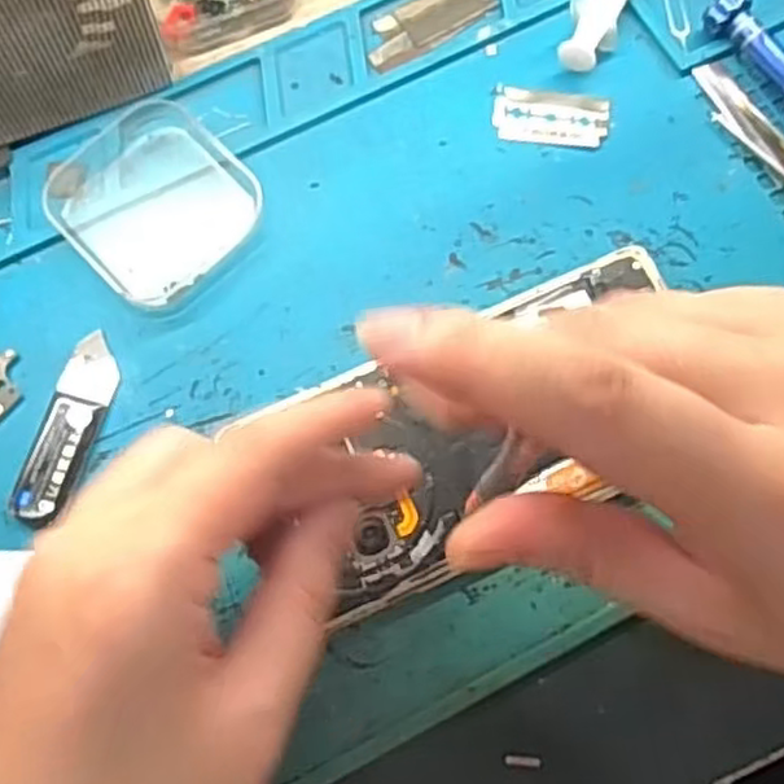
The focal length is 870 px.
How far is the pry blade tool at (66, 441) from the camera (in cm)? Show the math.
Edges: (105, 335), (19, 521)
Real span across the line of sight ≈ 7.0 cm
Span in the image = √((105 - 19)² + (521 - 335)²) = 205 px
Depth = focal length · real span / span in the image = 870 · 7.0 / 205 = 29.7 cm
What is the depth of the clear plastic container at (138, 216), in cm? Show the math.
Edges: (93, 136), (214, 270)
Real span across the line of sight ≈ 6.6 cm
Span in the image = √((214 - 93)² + (270 - 136)²) = 181 px
Depth = focal length · real span / span in the image = 870 · 6.6 / 181 = 31.7 cm
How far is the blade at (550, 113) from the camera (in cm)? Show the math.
Edges: (492, 112), (610, 126)
Real span across the line of sight ≈ 4.5 cm
Span in the image = √((610 - 492)² + (126 - 112)²) = 119 px
Depth = focal length · real span / span in the image = 870 · 4.5 / 119 = 32.9 cm
